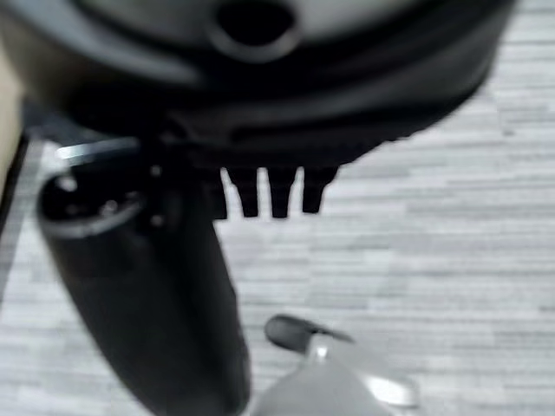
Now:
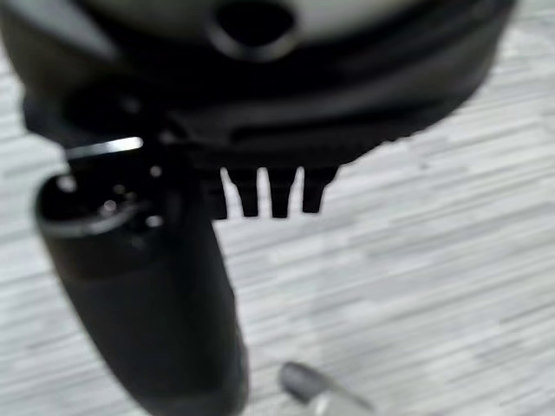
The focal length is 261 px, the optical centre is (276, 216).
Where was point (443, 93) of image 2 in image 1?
on the gripper
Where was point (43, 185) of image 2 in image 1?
on the gripper
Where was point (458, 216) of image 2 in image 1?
[516, 187]
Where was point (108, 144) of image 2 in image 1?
moved
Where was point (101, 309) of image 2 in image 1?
on the gripper
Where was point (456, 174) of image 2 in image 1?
[530, 141]
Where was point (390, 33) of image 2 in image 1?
on the gripper
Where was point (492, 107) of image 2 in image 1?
out of view
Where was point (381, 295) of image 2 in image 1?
[399, 247]
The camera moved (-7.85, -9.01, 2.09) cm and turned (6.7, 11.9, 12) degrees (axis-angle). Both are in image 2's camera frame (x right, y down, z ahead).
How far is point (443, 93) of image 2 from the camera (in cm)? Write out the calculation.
In image 1: it moves with the camera, so can't triangulate
Estimated depth ~ 5.4 cm
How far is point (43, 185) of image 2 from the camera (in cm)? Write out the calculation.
In image 1: it moves with the camera, so can't triangulate
Estimated depth ~ 5.9 cm
